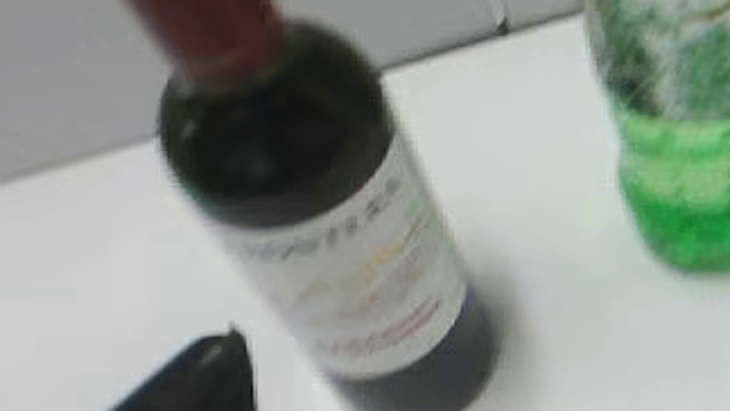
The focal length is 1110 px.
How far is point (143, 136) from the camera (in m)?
0.569
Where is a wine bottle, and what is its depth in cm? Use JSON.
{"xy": [281, 143], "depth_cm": 28.8}
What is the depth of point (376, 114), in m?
0.310
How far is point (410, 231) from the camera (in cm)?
33.5
